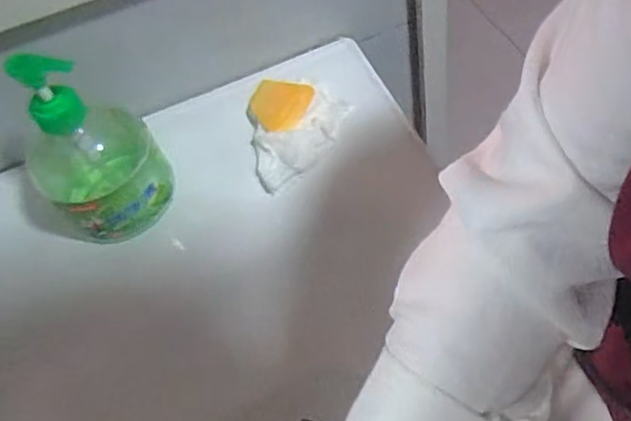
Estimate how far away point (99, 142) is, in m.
0.41
